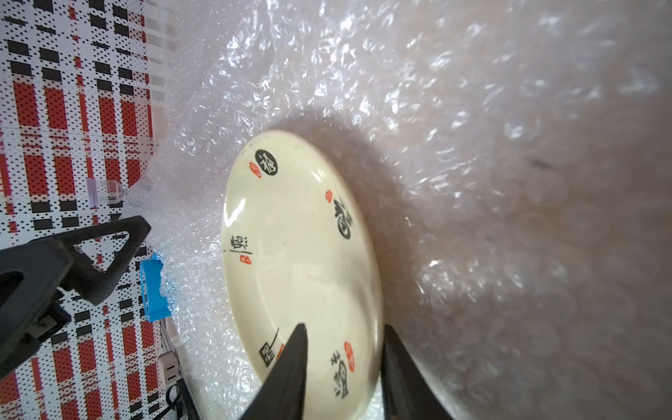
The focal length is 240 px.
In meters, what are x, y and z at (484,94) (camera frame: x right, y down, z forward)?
(0.045, -0.032, 0.072)

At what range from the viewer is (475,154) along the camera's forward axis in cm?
7.5

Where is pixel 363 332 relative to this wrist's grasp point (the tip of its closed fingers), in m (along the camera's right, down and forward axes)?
(0.011, -0.001, 0.005)

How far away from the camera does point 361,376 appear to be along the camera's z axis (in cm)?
9.8

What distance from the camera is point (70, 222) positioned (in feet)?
1.560

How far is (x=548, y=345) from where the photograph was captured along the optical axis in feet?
0.218

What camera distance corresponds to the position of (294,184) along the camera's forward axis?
0.129 meters

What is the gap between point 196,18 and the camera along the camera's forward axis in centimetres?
24.8

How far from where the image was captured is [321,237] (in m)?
0.123

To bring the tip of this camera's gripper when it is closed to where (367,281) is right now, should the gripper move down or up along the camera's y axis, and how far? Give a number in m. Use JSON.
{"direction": "up", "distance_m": 0.023}

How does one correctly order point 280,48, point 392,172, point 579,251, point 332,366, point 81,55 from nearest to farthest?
point 579,251 < point 392,172 < point 332,366 < point 280,48 < point 81,55

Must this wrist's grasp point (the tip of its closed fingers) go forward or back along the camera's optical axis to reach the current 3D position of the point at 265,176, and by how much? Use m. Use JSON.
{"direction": "forward", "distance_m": 0.049}

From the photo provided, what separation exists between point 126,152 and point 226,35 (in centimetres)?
50.5

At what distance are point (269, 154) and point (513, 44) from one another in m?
0.109

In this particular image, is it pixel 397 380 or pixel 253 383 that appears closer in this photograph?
pixel 397 380

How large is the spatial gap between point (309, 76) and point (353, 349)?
0.129 meters

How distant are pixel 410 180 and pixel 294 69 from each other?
0.303 feet

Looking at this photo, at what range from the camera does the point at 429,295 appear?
89 mm

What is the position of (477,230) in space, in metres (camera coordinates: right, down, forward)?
(0.045, 0.007, 0.076)

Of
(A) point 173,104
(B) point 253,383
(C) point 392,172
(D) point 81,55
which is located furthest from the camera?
(D) point 81,55

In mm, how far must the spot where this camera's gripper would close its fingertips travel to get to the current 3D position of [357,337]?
14

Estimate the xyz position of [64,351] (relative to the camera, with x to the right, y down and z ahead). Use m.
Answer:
(-0.571, 0.283, 0.492)

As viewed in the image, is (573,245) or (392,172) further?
(392,172)

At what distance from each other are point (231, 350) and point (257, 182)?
0.181m

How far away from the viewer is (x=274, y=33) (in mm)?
144

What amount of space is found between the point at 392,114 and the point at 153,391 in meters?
0.874

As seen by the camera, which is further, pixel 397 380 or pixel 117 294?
pixel 117 294
